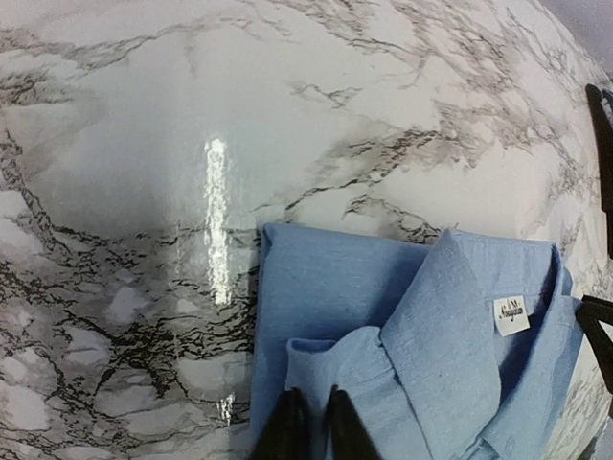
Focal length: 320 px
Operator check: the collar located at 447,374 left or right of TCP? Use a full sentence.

In the photo, the collar located at 447,374 is found to the right of the gripper.

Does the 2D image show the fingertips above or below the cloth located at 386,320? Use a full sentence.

In the 2D image, the fingertips are below the cloth located at 386,320.

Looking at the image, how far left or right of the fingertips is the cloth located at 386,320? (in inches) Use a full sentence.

Measured left/right from the fingertips, the cloth located at 386,320 sits 1.2 in right.

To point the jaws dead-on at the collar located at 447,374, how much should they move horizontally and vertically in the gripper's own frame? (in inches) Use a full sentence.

The in-plane displacement from the gripper axis to the collar located at 447,374 amounts to 2.4 in right and 0.9 in down.

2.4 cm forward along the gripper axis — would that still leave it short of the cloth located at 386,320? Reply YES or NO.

YES.

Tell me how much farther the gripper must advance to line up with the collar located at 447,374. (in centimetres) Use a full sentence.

Along where the gripper points, the separation between its tips and the collar located at 447,374 is 2.9 cm.

